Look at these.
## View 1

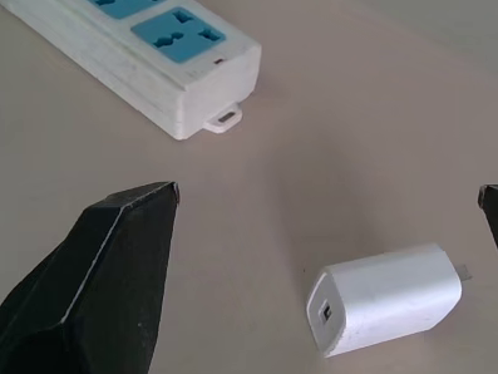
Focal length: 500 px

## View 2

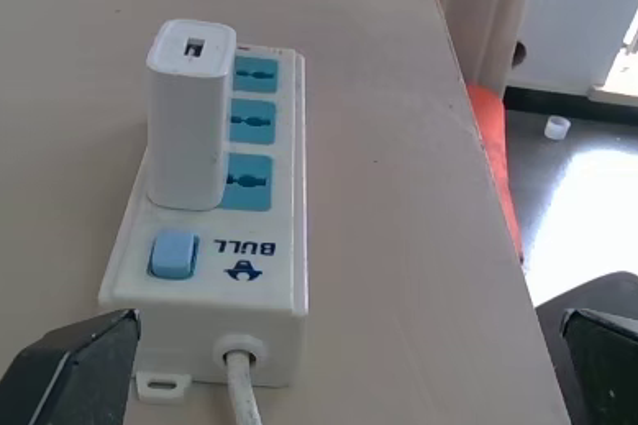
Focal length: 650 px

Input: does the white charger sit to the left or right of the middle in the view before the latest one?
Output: right
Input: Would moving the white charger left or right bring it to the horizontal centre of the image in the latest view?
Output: right
